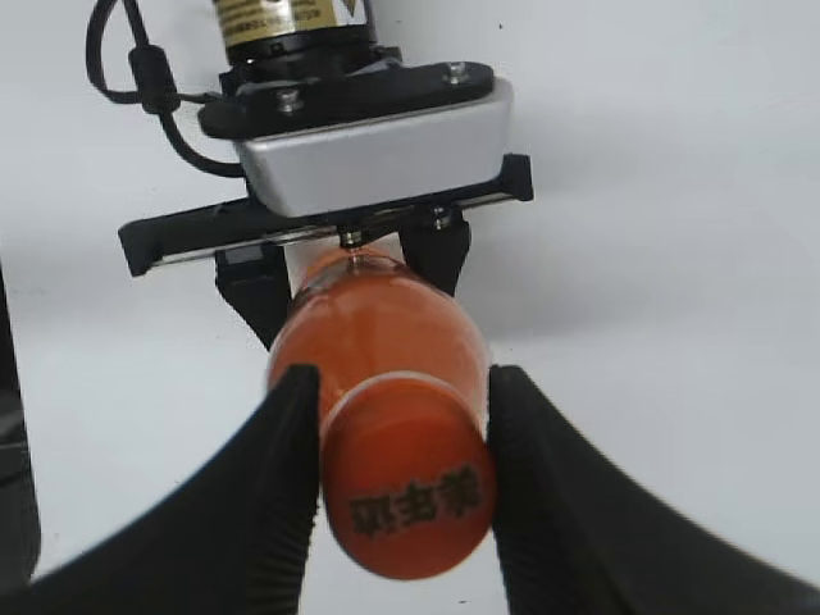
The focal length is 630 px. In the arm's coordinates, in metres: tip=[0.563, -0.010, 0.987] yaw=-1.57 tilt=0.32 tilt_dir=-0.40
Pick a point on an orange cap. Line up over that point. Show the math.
Orange cap: at (409, 493)
Where the gripper would land: (406, 417)
Offset right in the picture ≈ -0.002 m
Offset up in the picture ≈ -0.006 m
Picture right, in the arm's axes = (cos(yaw), sin(yaw)) = (cos(-1.57), sin(-1.57)) = (0.001, -1.000)
Picture up, in the arm's axes = (-sin(yaw), cos(yaw)) = (1.000, 0.001)
Move = offset right × picture right + offset up × picture up = -0.002 × (0.001, -1.000) + (-0.006) × (1.000, 0.001) = (-0.006, 0.002) m
Target = tip + move = (0.563, -0.010) + (-0.006, 0.002) = (0.557, -0.008) m
Distance to move = √((-0.006)² + 0.002²) = 0.006 m
Lined up before moving (within 0.02 m)? 0.006 < 0.02, so yes
